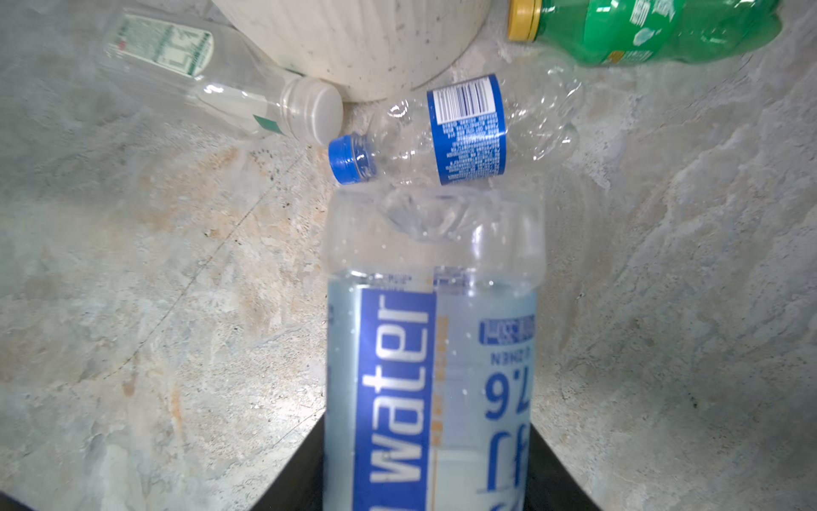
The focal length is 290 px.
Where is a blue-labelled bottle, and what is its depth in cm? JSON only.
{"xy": [481, 126], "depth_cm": 16.3}
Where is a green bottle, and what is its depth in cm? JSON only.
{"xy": [602, 30], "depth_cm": 18.1}
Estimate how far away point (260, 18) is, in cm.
16.2
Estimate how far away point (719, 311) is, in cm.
18.6
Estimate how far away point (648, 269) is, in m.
0.194
